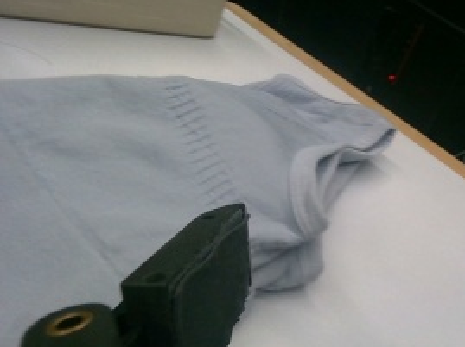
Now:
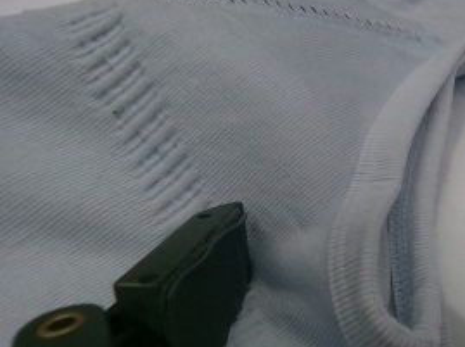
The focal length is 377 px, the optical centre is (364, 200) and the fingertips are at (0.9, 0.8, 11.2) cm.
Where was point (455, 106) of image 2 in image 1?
[339, 172]
